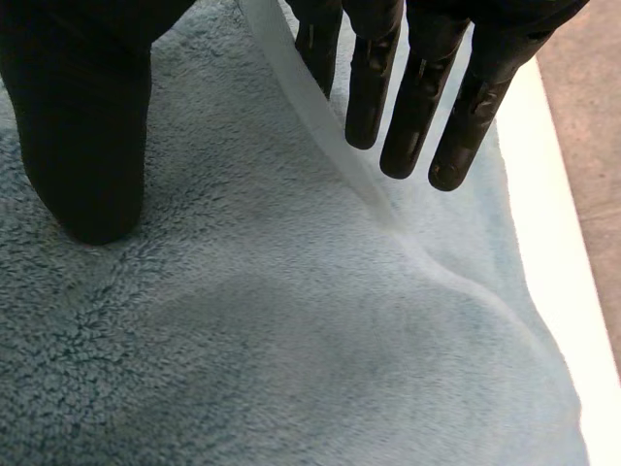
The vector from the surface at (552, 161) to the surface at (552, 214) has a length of 9.9 cm.
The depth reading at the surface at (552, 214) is 44.3 cm.
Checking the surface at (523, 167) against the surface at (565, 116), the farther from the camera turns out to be the surface at (565, 116).
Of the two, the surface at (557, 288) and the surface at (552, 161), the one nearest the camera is the surface at (557, 288).
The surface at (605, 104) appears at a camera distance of 51.4 cm.
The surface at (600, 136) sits 51.2 cm from the camera.
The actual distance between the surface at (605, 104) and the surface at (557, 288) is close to 30.2 cm.
